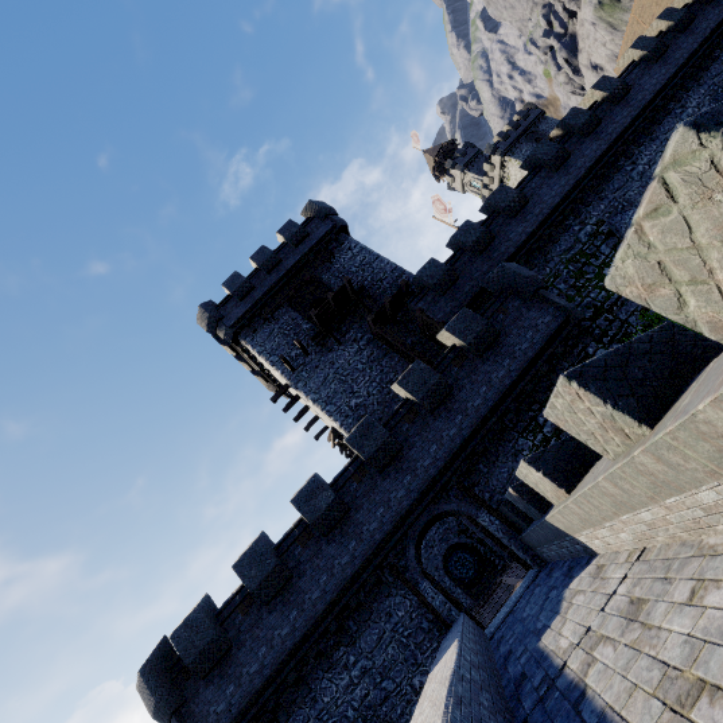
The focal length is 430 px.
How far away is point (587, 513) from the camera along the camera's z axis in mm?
6817

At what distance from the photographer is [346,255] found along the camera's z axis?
27730mm

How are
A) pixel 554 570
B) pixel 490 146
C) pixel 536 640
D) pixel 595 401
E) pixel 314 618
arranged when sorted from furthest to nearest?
pixel 490 146, pixel 314 618, pixel 554 570, pixel 536 640, pixel 595 401

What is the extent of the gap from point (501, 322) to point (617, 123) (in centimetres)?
1619

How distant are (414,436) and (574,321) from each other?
783 cm

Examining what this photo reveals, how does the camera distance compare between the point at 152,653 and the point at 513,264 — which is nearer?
the point at 152,653

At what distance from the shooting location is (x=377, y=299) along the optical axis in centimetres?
2571

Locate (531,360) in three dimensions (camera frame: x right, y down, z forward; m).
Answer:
(6.54, -0.06, 16.70)

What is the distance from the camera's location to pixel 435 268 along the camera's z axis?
22331mm

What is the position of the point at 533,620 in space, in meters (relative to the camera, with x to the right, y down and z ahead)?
(3.78, 5.67, 9.46)

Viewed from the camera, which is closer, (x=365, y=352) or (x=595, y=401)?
(x=595, y=401)

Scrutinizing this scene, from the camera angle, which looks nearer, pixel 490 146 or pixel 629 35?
pixel 629 35

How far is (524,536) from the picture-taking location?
13034mm

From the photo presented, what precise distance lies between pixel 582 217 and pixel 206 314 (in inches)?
875

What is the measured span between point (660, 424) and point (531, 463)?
14.0 ft

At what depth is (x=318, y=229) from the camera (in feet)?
93.8

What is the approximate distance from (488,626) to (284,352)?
55.4 feet

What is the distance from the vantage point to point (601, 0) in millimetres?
71838

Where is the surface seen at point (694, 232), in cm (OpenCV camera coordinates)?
(186, -72, 243)

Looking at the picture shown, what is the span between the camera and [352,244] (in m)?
28.0

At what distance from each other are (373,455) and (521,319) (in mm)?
8132

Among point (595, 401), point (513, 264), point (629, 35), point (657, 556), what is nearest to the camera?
point (595, 401)

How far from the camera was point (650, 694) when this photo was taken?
3.51 m
